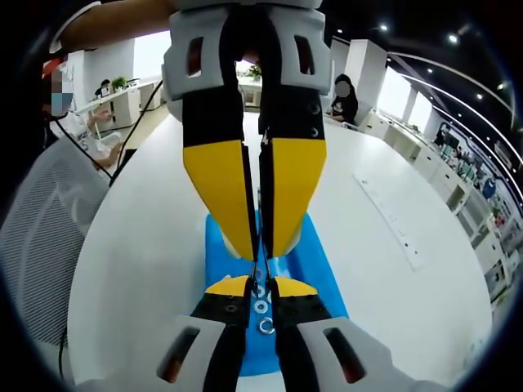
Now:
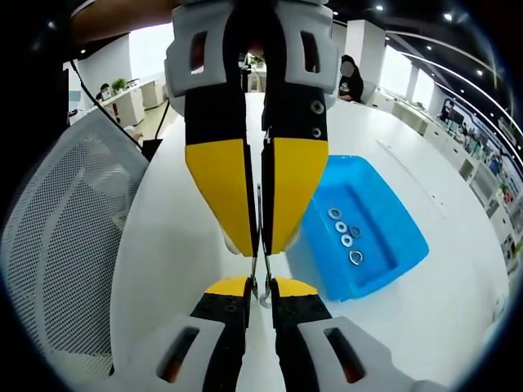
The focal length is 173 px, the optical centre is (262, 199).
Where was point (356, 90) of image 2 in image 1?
[350, 110]
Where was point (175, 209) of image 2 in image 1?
[116, 245]
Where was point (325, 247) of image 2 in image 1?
hidden
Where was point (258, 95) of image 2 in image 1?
hidden
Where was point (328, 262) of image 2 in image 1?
hidden
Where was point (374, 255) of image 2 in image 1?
hidden
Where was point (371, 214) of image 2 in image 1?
[304, 277]
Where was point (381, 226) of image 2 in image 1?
hidden
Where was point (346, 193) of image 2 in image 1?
hidden
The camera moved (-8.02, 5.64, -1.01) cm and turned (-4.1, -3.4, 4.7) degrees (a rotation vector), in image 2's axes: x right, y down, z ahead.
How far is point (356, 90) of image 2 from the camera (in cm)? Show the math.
Same point in image 1: (350, 110)
Lens distortion: too large to triangulate
Estimated depth ≈ 158.9 cm
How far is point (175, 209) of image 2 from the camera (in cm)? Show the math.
Same point in image 1: (116, 245)
Lens distortion: too large to triangulate
Estimated depth ≈ 20.4 cm
